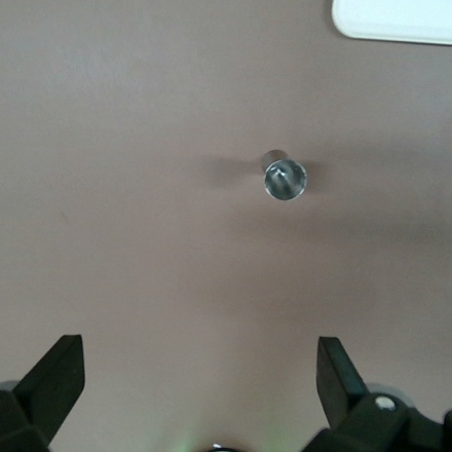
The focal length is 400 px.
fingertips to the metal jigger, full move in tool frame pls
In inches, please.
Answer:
It's 3.1 in right, 2.8 in up and 11.5 in forward.
